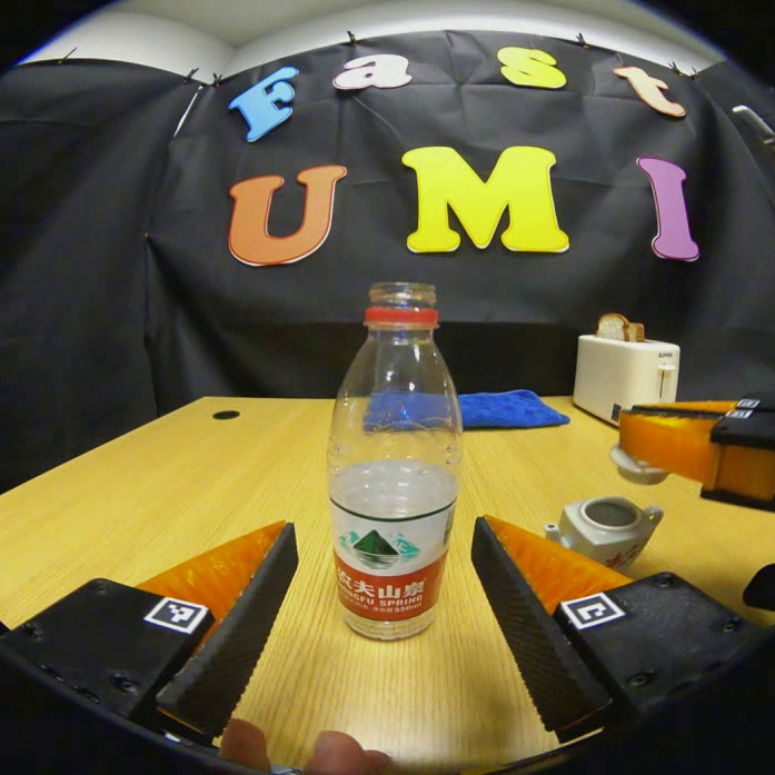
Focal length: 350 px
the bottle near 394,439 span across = 5 centimeters
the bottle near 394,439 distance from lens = 13 centimeters
